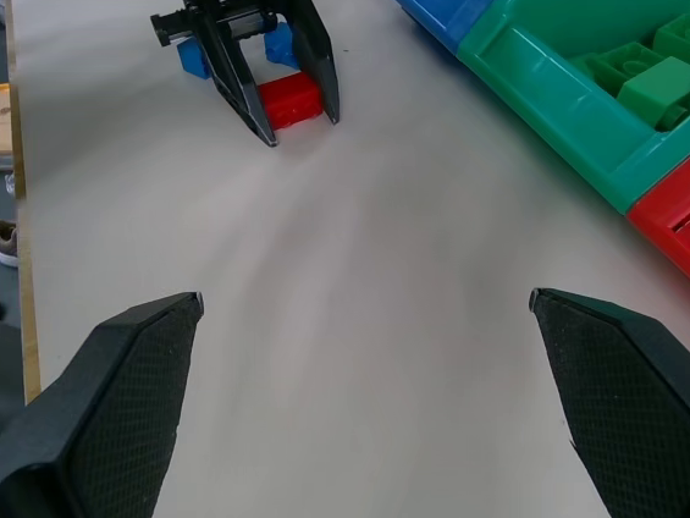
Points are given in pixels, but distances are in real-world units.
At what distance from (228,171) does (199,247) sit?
47 millimetres

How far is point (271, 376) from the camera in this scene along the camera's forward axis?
16.7 centimetres

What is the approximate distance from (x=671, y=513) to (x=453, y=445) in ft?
0.307

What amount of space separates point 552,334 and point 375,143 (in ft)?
0.546

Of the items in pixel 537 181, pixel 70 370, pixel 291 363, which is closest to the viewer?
pixel 70 370

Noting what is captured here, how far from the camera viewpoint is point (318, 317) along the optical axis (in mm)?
181

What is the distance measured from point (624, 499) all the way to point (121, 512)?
72 millimetres

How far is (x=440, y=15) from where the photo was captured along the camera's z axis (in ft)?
0.831

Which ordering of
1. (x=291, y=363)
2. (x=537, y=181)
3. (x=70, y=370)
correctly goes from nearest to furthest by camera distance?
1. (x=70, y=370)
2. (x=291, y=363)
3. (x=537, y=181)

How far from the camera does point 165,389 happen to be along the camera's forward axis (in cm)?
8.1

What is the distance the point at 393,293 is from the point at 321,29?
0.146 meters

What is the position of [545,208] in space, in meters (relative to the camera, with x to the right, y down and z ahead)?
(0.088, -0.022, 0.211)

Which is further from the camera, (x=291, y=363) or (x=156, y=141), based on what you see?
(x=156, y=141)

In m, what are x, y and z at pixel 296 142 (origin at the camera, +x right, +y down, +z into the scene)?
(-0.024, -0.059, 0.243)

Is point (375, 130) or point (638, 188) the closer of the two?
point (638, 188)

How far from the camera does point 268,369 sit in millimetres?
168

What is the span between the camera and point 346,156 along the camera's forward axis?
0.236m

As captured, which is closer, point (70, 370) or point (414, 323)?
point (70, 370)

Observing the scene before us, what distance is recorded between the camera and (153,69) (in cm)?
28.7

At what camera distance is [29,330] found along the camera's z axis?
0.586 ft

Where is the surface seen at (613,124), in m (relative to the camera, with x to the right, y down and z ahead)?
(0.104, -0.052, 0.186)

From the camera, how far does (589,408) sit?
0.080 meters

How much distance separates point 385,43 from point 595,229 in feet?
0.580
